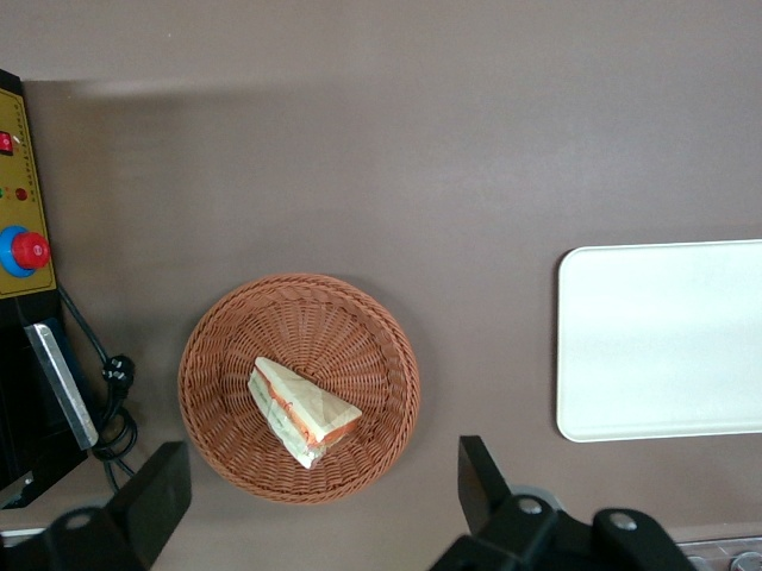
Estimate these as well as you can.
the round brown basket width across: 294mm
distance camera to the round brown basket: 599mm
